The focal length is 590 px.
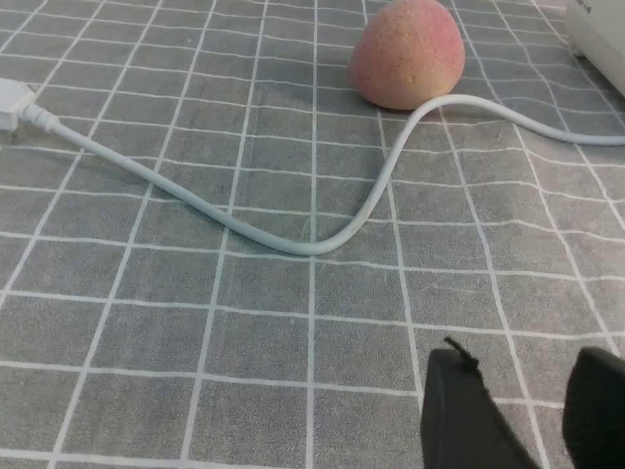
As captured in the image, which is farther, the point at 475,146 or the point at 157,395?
the point at 475,146

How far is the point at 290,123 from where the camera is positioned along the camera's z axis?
401 mm

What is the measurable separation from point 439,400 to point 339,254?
217mm

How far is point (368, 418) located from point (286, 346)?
0.152 ft

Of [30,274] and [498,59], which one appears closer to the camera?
[30,274]

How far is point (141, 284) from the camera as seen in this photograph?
0.874 feet

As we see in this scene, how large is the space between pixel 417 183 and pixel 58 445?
255 millimetres

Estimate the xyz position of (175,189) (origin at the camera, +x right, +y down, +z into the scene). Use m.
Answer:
(-0.074, -0.024, 0.315)

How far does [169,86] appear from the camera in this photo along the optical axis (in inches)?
15.99

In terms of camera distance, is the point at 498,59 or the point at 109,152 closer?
the point at 109,152

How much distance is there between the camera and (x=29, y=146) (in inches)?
12.74

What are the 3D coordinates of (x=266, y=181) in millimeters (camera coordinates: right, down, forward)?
(-27, -31, 345)

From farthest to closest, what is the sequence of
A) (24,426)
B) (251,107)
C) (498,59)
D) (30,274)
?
(498,59) > (251,107) > (30,274) > (24,426)

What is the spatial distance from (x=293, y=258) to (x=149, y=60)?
22.1cm

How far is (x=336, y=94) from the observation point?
0.444 m

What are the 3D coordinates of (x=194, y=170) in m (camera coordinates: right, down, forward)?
(-0.068, -0.037, 0.339)

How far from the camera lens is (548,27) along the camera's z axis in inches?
25.02

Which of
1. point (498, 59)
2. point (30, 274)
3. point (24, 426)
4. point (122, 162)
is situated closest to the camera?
point (24, 426)

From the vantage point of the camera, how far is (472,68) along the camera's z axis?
0.516 meters

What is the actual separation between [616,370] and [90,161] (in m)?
0.290

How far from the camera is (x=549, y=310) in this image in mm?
310

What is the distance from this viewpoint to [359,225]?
331mm

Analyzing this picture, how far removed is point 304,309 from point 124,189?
120 millimetres
